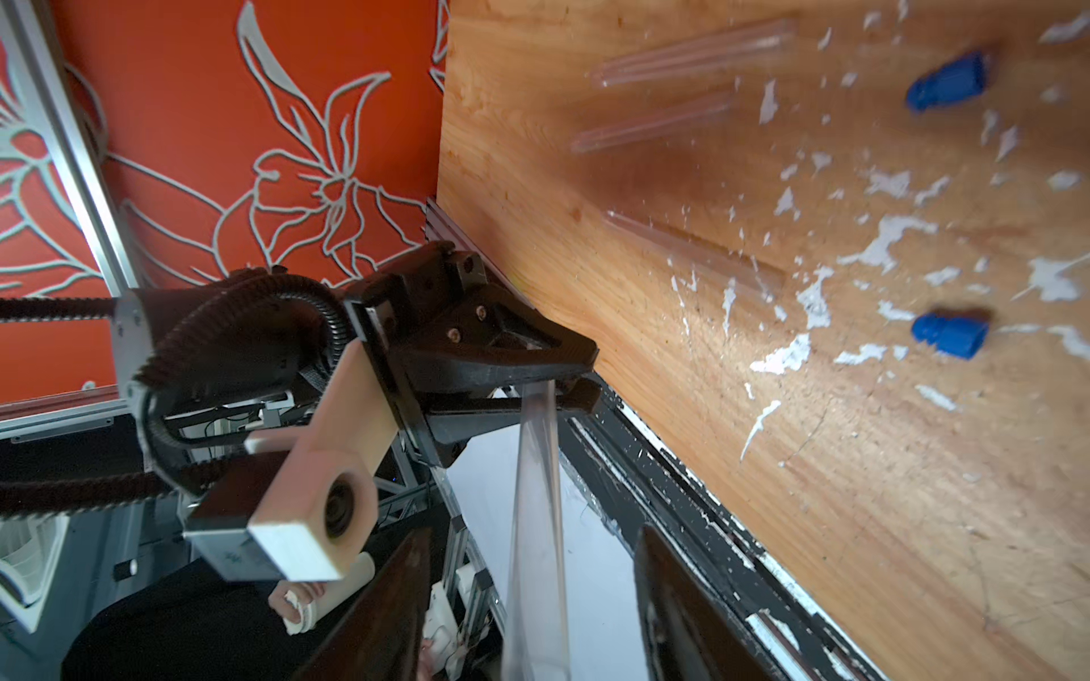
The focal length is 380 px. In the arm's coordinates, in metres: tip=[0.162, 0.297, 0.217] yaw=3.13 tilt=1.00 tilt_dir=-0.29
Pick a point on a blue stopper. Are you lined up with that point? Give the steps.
Blue stopper: pixel (955, 334)
Going straight down, the gripper lands at: (853, 383)
Error right in the picture ≈ 0.034 m
Error up in the picture ≈ 0.034 m
Picture right, in the arm's axes = (cos(yaw), sin(yaw)) = (cos(3.13), sin(3.13)) = (-1.000, 0.012)
Picture up, in the arm's axes = (-sin(yaw), cos(yaw)) = (-0.012, -1.000)
Move = error right · picture right + error up · picture up = 0.034 · (-1.000, 0.012) + 0.034 · (-0.012, -1.000) = (-0.034, -0.034) m
Target = tip + move = (0.162, 0.297) + (-0.034, -0.034) = (0.128, 0.263) m
Distance to move = √((-0.034)² + (-0.034)²) = 0.048 m
Lined up (within 0.02 m)? 0.048 ≥ 0.02, so no
